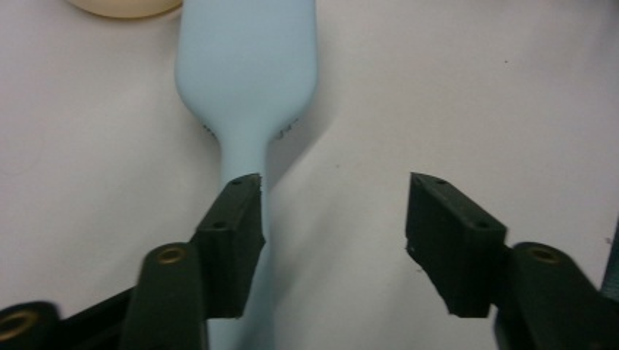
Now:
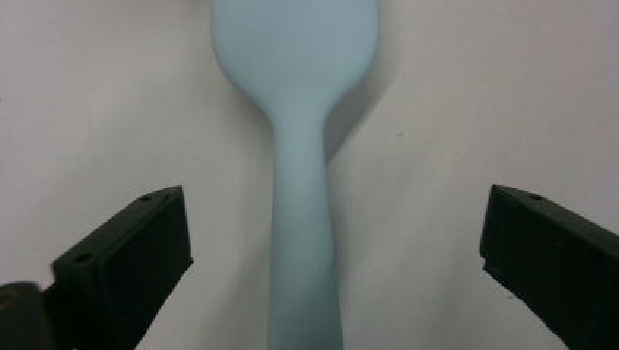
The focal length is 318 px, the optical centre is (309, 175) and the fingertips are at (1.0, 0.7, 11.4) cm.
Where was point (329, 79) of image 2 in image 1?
[272, 107]
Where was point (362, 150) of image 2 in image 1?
[303, 178]
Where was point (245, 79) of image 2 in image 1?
[199, 103]
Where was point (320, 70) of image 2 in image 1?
[265, 99]
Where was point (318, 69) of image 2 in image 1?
[264, 98]
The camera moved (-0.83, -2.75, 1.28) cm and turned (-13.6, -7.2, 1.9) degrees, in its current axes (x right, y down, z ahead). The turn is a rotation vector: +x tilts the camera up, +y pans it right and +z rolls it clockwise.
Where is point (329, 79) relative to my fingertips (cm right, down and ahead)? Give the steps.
In image 1: (272, 107)
Lens distortion: small
Without the rotation = (272, 107) rotated by (13.6, 7.2, -1.9) degrees = (307, 24)
Shift in y = 24 − 79 = -55 px
Pixels from centre = 24 − 175 = -151 px
Depth = (focal length × move down − pixels from centre × move ahead) ÷ shift = (318 × (-2.75) − (-151) × 1.28) ÷ (-55) = (-874.5 − (-193.28)) ÷ (-55) = -681.22 ÷ (-55) = 12.4 cm
Right of the camera = (x − centre x) × depth ÷ focal length = (329 − 309) × 12.4 ÷ 318 = 0.8 cm
Down from the camera = (y − centre y) × depth ÷ focal length = (79 − 175) × 12.4 ÷ 318 = -3.7 cm
From the fingertips = (right, down, depth) − fingertips = (0.8, -3.7, 12.4) − (1.0, 0.7, 11.4) = (-0.2, -4.4, 1.0) cm
If I closed now, would that point be between the fingertips? no
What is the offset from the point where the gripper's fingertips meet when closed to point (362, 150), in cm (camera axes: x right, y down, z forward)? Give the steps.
In image 1: (303, 178)
Lens distortion: small
Without the rotation = (303, 178) rotated by (13.6, 7.2, -1.9) degrees = (342, 100)
Shift in y = 100 − 150 = -50 px
Pixels from centre = 100 − 175 = -75 px
Depth = (focal length × move down − pixels from centre × move ahead) ÷ shift = (318 × (-2.75) − (-75) × 1.28) ÷ (-50) = (-874.5 − (-96)) ÷ (-50) = -778.5 ÷ (-50) = 15.6 cm
Right of the camera = (x − centre x) × depth ÷ focal length = (362 − 309) × 15.6 ÷ 318 = 2.6 cm
Down from the camera = (y − centre y) × depth ÷ focal length = (150 − 175) × 15.6 ÷ 318 = -1.2 cm
From the fingertips = (right, down, depth) − fingertips = (2.6, -1.2, 15.6) − (1.0, 0.7, 11.4) = (1.6, -1.9, 4.2) cm
If I closed now, would that point be between the fingertips? no
